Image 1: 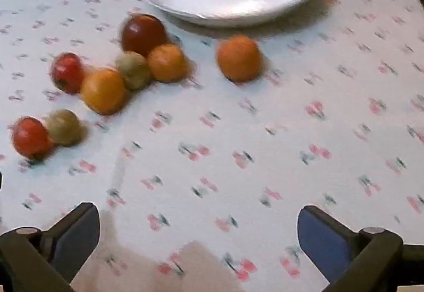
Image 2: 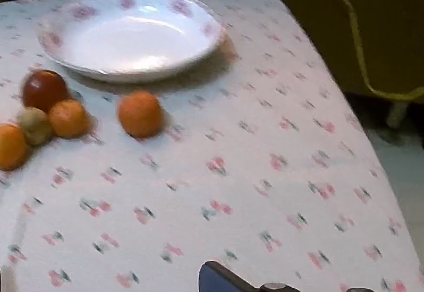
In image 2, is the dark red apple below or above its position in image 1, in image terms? below
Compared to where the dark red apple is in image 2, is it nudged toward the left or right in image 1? right
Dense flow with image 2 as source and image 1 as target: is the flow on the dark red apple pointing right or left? right
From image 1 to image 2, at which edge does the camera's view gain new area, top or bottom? top
